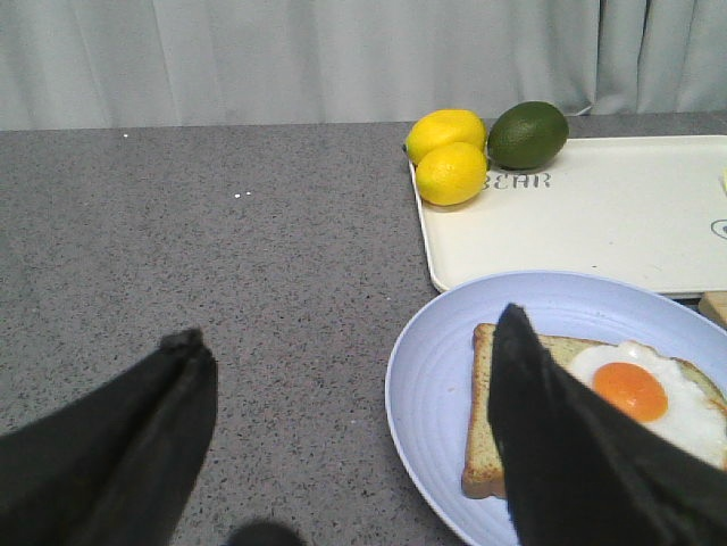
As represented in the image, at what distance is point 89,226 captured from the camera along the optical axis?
527 mm

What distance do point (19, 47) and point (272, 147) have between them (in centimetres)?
31.3

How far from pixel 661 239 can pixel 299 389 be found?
33.9 centimetres

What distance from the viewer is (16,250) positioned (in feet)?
1.629

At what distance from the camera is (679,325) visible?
0.365 metres

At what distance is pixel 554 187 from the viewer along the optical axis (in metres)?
0.563

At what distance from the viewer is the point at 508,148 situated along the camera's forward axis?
1.848 feet

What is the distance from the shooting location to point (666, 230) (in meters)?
0.496

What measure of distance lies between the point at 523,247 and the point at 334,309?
176mm

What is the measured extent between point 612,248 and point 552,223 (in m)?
0.056

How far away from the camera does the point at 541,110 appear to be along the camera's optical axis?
0.564 m

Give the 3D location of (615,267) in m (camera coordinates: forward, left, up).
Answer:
(0.454, -0.203, -0.016)

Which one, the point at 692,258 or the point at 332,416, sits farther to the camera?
the point at 692,258

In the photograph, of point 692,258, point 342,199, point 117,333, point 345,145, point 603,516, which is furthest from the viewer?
point 345,145

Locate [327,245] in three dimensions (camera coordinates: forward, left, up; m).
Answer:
(0.494, 0.033, 0.002)

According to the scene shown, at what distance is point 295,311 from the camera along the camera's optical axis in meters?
0.421

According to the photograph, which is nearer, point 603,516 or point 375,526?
point 603,516

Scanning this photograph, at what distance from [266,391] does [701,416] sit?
250mm

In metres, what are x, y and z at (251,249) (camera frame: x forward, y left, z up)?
(0.490, 0.099, -0.002)

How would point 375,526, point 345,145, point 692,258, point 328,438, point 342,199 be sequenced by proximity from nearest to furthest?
point 375,526, point 328,438, point 692,258, point 342,199, point 345,145

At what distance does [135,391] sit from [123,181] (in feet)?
1.875

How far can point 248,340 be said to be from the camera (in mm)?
398

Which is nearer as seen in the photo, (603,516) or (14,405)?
(603,516)
